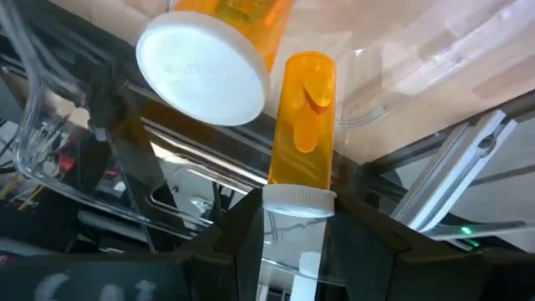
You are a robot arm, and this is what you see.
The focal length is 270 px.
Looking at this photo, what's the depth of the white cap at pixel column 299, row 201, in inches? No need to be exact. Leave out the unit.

3

